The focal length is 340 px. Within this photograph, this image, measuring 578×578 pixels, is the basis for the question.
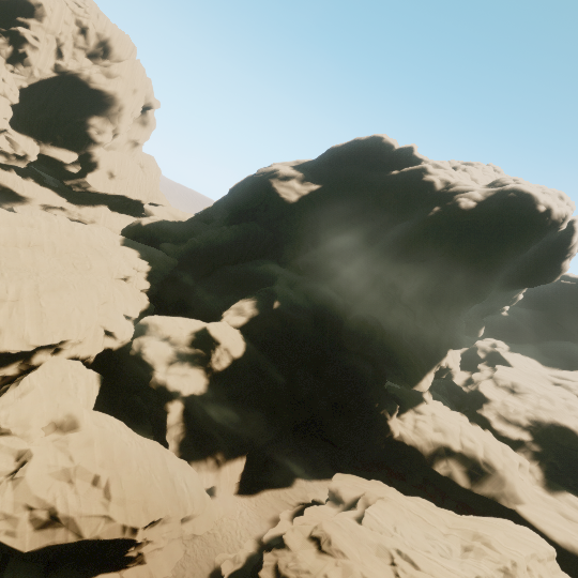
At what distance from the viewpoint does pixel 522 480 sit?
113 ft

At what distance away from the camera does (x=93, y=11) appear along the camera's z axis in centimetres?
6407

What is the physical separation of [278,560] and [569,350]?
2171 inches

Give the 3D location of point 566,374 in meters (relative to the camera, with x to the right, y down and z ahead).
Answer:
(36.45, 11.19, 46.59)

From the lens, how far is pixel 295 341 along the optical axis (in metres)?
34.2

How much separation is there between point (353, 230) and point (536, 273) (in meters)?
21.4

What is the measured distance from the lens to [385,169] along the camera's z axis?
51.4 meters

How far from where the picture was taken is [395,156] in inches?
2051

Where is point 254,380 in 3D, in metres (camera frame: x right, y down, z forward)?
(-3.07, 7.98, 29.81)

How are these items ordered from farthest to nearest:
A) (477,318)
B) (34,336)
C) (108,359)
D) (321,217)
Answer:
(477,318), (321,217), (108,359), (34,336)

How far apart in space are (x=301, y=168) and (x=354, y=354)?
30837 millimetres

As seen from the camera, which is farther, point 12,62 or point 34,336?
point 12,62

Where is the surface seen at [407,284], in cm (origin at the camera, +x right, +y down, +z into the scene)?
(1376, -56, 4059)

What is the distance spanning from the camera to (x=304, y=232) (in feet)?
151

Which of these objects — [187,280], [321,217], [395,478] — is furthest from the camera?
[321,217]

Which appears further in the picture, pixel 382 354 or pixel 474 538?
pixel 382 354

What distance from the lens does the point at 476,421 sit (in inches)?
1569

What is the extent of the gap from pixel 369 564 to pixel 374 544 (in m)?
1.33

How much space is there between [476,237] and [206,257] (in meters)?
32.2

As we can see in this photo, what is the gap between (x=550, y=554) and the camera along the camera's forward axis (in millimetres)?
20252

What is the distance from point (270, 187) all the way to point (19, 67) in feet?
175

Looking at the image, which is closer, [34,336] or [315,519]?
[315,519]

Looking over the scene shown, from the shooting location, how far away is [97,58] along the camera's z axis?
68.9m
